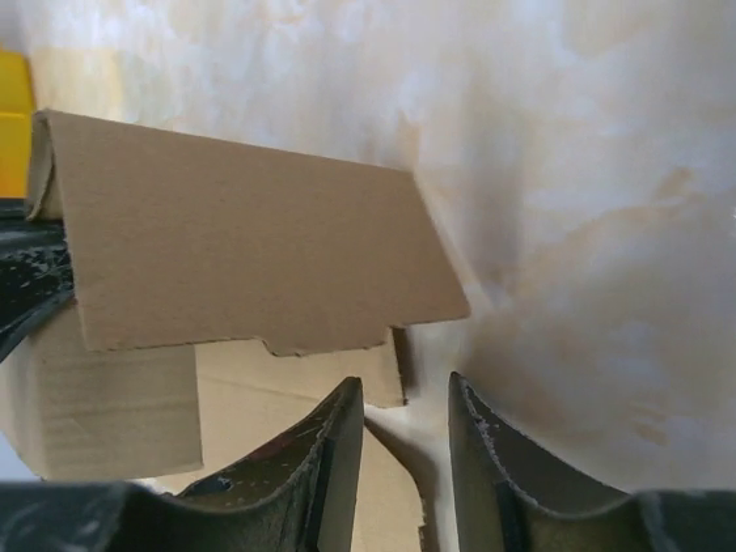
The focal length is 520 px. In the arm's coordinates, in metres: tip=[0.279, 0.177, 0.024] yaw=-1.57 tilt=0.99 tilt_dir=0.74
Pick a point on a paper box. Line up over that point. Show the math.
Paper box: at (207, 242)
Spot straight below the gripper: (437, 377)
Offset right in the image ≈ 0.005 m, ignoring height (the point only appears left of the landing spot because of the viewpoint)
Offset up in the image ≈ 0.044 m
Image right, in the arm's axes = (cos(yaw), sin(yaw)) = (cos(-1.57), sin(-1.57)) = (0.001, -1.000)
Image up, in the arm's axes = (-sin(yaw), cos(yaw)) = (1.000, 0.001)
Move = offset right × image right + offset up × image up = 0.005 × (0.001, -1.000) + 0.044 × (1.000, 0.001) = (0.044, -0.005) m
New position = tip + move = (0.279, 0.177) + (0.044, -0.005) = (0.323, 0.172) m
Distance to move = √(0.044² + (-0.005)²) = 0.044 m
Lined up already (within 0.02 m)? 0.044 ≥ 0.02, so no
